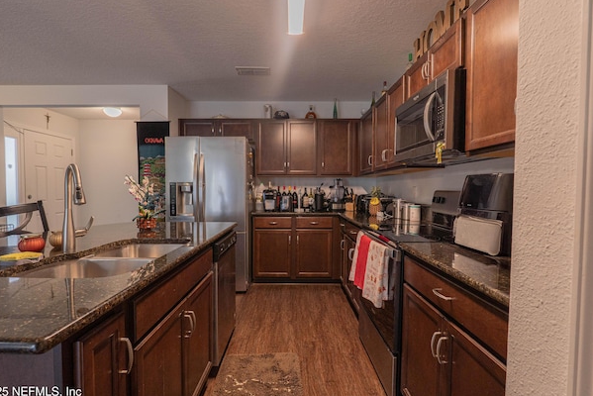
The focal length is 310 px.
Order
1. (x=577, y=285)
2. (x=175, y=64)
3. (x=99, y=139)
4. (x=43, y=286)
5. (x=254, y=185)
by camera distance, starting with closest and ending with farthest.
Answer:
(x=577, y=285), (x=43, y=286), (x=175, y=64), (x=254, y=185), (x=99, y=139)

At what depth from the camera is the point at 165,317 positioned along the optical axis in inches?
48.1

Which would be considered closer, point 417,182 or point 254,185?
point 417,182

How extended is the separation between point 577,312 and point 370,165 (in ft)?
10.3

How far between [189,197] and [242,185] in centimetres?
62

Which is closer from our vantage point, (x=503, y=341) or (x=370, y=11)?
(x=503, y=341)

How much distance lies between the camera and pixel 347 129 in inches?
166

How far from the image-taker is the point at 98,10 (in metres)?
2.16

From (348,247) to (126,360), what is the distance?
8.54 ft

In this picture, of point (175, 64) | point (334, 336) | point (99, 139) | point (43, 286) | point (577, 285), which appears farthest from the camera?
point (99, 139)

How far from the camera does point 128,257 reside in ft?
5.28

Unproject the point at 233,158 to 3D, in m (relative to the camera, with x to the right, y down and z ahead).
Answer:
(-0.71, -0.44, 3.50)

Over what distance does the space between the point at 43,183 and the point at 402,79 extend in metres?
5.47

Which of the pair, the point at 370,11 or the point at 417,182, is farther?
the point at 417,182

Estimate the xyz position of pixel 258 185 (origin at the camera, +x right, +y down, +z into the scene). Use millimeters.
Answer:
(-542, -176, 4477)

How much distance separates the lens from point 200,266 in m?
1.65

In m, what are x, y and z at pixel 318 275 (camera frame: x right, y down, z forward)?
(0.27, 0.97, 3.91)

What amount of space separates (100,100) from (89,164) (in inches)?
91.9

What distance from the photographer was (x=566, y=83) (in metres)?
0.52

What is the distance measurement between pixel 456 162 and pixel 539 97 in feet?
6.00

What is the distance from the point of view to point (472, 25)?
1.56 metres

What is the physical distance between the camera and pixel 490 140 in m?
1.41

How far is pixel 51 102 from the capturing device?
374 centimetres
